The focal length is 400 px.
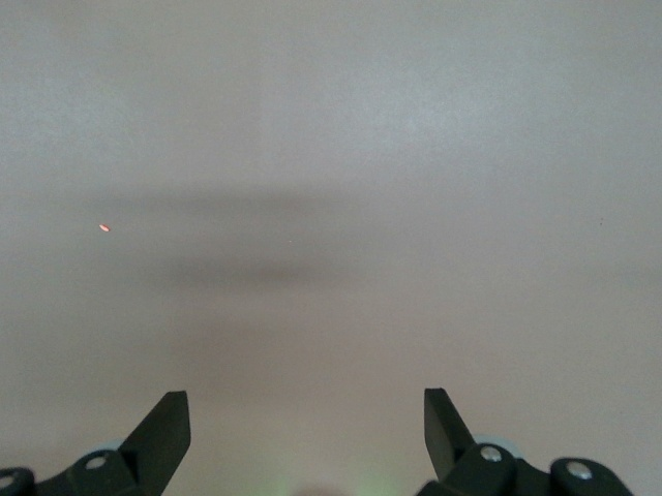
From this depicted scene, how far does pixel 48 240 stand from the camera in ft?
1.901

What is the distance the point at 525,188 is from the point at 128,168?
0.545 metres

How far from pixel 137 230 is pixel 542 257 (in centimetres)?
57.7

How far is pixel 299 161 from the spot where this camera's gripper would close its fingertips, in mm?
419

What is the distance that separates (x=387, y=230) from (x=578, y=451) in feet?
1.550

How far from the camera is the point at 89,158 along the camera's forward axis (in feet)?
1.805

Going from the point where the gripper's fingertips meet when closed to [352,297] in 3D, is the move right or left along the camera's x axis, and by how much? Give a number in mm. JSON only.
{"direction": "right", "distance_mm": 38}

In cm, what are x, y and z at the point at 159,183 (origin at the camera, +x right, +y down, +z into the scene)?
(-24.2, -9.2, 55.5)

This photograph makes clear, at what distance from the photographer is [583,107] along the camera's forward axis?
51.2 centimetres

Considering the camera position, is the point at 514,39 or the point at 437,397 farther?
the point at 514,39

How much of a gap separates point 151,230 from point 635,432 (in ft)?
2.610

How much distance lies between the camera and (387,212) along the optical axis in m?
0.553

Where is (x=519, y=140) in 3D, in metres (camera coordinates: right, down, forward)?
(0.245, -0.145, 0.525)

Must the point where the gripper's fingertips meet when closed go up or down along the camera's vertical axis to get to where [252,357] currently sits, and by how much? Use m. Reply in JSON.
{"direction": "down", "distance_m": 0.105}

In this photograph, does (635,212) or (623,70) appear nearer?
(623,70)

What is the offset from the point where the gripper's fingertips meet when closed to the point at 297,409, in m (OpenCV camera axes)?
(-0.046, 0.193, 0.466)

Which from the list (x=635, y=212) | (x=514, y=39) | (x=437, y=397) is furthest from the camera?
(x=635, y=212)

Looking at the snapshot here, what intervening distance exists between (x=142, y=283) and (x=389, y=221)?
1.225ft

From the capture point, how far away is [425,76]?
0.511m

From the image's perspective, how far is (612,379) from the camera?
0.598 metres

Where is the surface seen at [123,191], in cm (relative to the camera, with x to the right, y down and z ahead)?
(-29.5, -8.2, 55.9)

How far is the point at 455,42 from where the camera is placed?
500 mm

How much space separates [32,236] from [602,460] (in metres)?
0.939

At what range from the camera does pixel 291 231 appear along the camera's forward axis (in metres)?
0.564

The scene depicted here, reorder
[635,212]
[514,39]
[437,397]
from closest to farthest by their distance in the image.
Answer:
[437,397] < [514,39] < [635,212]

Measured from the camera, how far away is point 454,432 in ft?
0.381

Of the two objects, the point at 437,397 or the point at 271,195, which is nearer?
the point at 437,397
